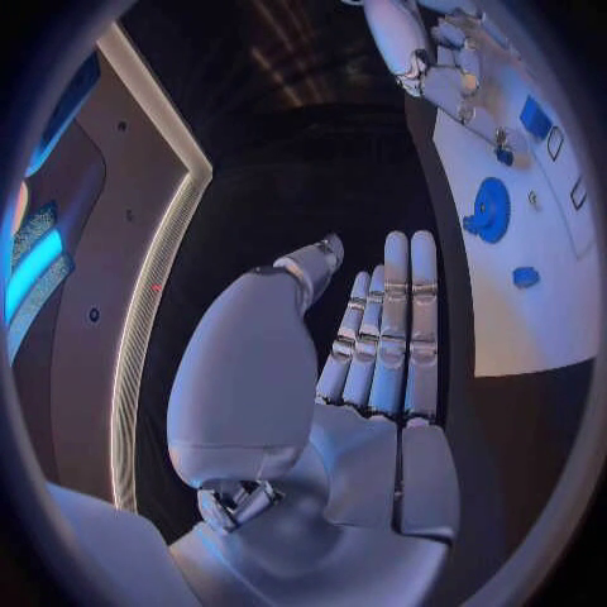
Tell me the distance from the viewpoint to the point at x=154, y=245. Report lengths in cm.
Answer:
91.9 centimetres
